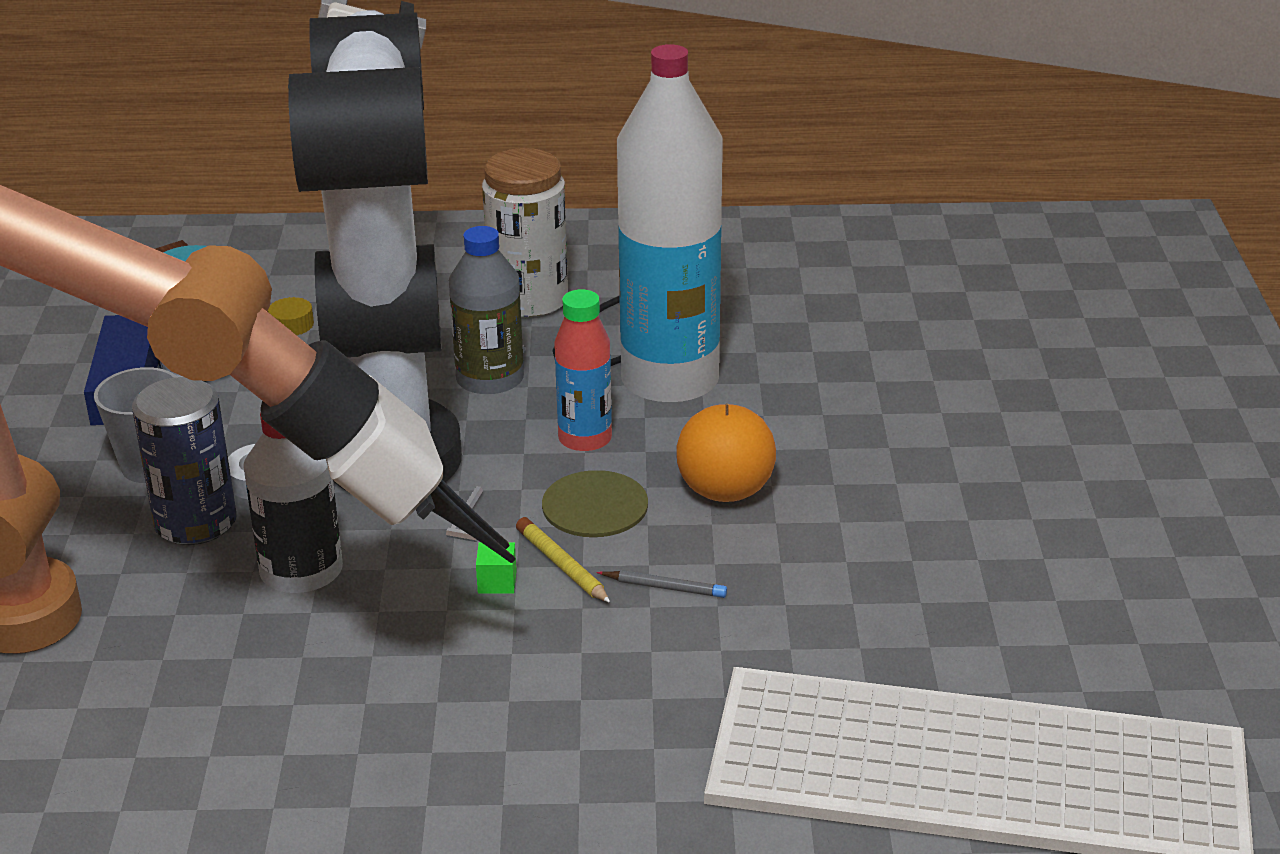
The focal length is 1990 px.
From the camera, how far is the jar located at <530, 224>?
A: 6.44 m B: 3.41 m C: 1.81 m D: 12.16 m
C
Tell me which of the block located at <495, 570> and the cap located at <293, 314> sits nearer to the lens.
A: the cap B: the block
B
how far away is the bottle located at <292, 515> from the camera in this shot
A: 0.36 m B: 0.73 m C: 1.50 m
C
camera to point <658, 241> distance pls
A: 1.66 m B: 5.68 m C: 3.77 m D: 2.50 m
A
